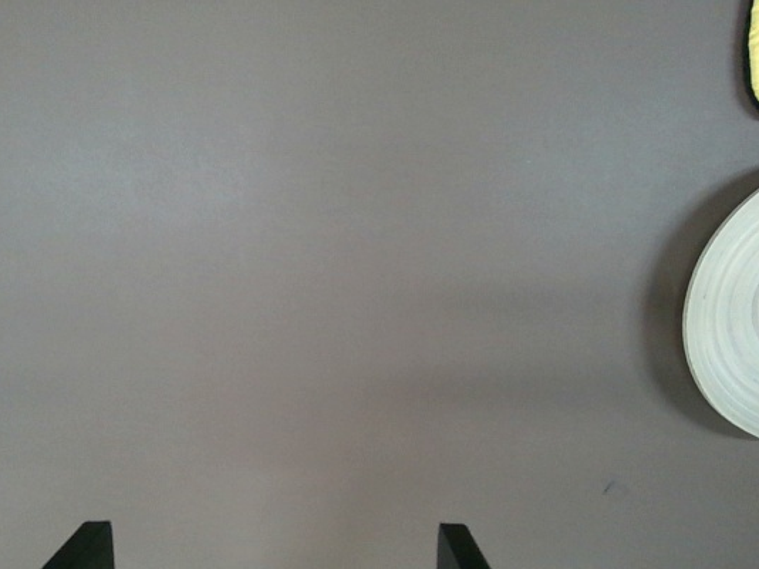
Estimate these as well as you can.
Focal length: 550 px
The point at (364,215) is 0 millimetres above the table.
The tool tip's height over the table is 455 millimetres.
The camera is 601 millimetres above the table.
